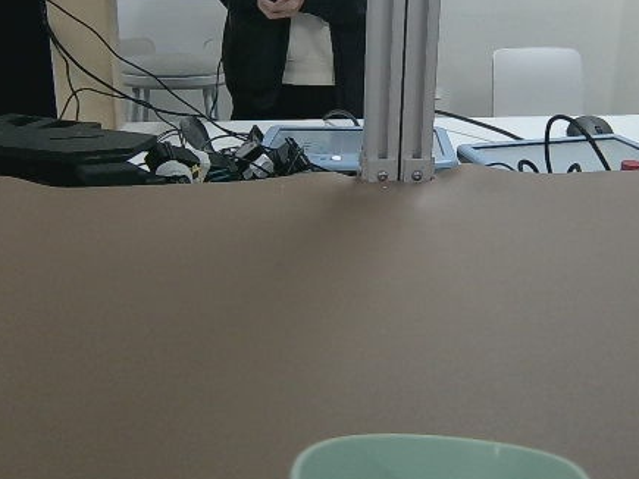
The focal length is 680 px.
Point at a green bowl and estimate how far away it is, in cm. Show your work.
Pixel: (359, 467)
Edge pixels: (293, 467), (576, 467)
Apparent size = 576 − 293 = 283 px
Physical size ≈ 8.6 cm
Depth = focal length × physical size ÷ apparent size = 680 × 8.6 ÷ 283 = 20.7 cm
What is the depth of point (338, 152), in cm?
101.5
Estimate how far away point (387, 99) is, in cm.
61.0
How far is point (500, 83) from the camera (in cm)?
225.6
